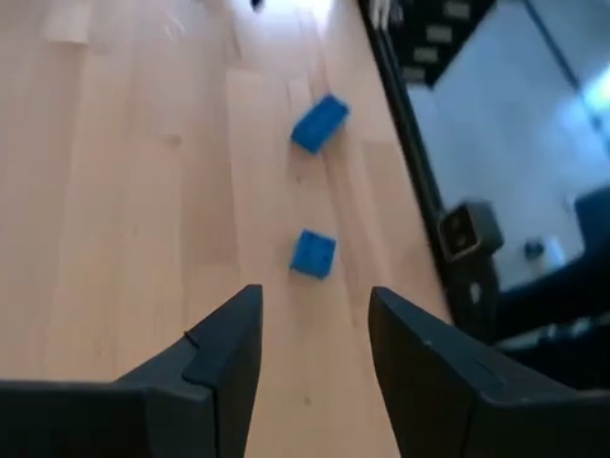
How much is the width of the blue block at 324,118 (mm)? 36
